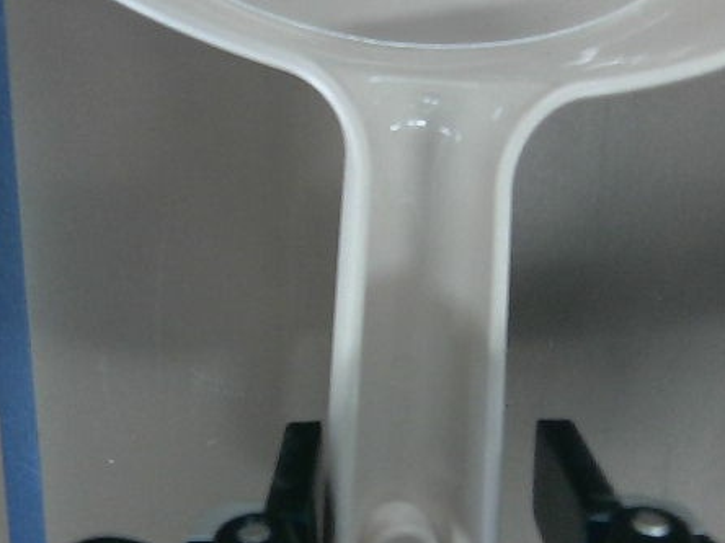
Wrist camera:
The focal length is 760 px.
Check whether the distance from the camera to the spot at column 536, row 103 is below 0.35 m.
Yes
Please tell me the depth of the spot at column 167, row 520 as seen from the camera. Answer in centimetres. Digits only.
22.1
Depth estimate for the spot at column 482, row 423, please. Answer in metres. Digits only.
0.147
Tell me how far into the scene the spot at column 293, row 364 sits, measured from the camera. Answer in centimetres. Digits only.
21.5
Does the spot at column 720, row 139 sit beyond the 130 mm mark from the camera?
Yes
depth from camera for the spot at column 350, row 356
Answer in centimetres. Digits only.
14.4
